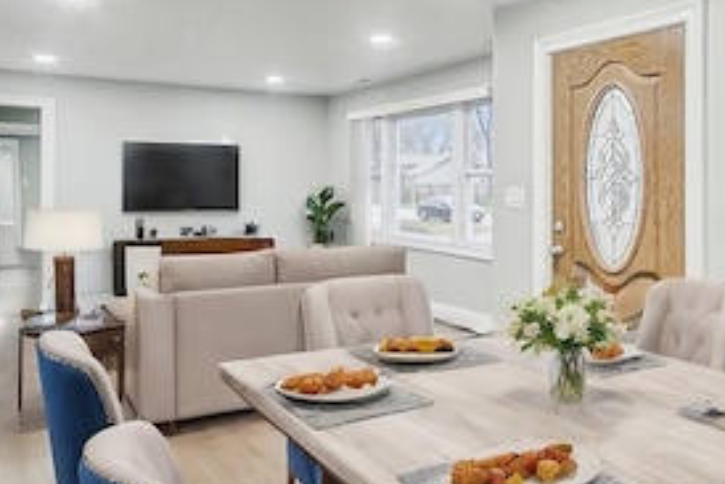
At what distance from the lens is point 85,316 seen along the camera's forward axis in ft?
15.3

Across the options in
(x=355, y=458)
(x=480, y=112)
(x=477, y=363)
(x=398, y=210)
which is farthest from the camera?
(x=398, y=210)

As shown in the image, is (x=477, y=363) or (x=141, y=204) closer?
(x=477, y=363)

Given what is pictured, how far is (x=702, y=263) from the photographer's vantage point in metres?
3.32

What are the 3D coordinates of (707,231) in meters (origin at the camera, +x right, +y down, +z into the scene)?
(1.60, -0.05, 3.30)

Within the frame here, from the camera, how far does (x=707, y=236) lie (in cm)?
330

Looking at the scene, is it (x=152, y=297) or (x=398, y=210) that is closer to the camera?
(x=152, y=297)

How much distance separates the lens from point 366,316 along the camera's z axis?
2764mm

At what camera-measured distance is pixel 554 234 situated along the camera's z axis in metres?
4.18

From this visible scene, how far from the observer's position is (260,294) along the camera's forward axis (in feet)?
14.0

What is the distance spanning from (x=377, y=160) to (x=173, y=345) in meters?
4.70

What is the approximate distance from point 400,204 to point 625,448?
6651 mm

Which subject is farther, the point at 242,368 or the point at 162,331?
the point at 162,331

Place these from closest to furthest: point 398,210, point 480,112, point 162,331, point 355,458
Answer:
point 355,458, point 162,331, point 480,112, point 398,210

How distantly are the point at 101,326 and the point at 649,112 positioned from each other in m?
3.15

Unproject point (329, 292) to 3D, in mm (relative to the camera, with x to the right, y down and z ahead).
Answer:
(-102, 178, 2723)

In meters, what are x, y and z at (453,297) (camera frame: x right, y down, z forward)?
(0.88, 0.51, 6.98)

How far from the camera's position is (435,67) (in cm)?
703

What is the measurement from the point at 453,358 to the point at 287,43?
14.0 feet

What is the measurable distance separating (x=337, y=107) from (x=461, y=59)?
2.68 metres

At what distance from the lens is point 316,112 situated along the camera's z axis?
9.12m

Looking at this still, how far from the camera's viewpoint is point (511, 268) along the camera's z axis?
4.48 m

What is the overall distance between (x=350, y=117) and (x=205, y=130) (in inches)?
62.6
